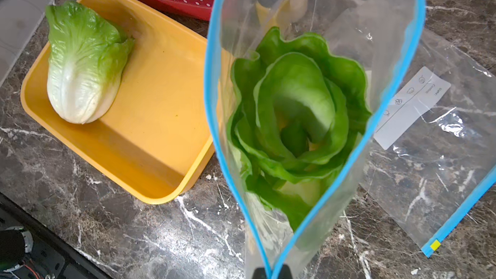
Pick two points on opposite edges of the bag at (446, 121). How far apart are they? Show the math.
Real size ~ 27.0 cm
Opposite edges: (378, 203), (488, 72)
Apparent size = sqrt((488 - 378)**2 + (203 - 72)**2) = 171 px
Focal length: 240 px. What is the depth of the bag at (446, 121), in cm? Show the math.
Depth = focal length * real size / apparent size = 240 * 27.0 / 171 = 37.9 cm
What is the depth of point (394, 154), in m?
0.39
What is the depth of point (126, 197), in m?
0.44
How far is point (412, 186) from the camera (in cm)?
38.3
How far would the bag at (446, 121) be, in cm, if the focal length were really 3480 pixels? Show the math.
Depth = focal length * real size / apparent size = 3480 * 27.0 / 171 = 549.5 cm
